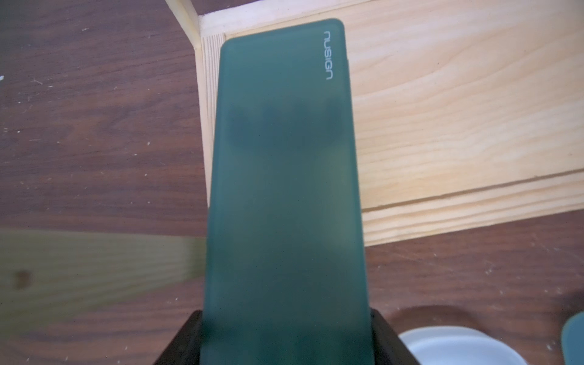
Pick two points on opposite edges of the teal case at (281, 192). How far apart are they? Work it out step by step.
Real size: about 6.6 cm
Edges: (211, 192), (358, 192)
Apparent size = 358 - 211 = 147 px
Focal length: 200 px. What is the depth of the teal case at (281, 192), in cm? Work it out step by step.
Distance from the camera = focal length * real size / apparent size = 200 * 6.6 / 147 = 9.0 cm
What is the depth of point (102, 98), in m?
0.184
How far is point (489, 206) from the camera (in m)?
0.140
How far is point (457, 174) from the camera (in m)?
0.139
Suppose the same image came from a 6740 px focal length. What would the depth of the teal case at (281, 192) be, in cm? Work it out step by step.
Distance from the camera = focal length * real size / apparent size = 6740 * 6.6 / 147 = 302.6 cm
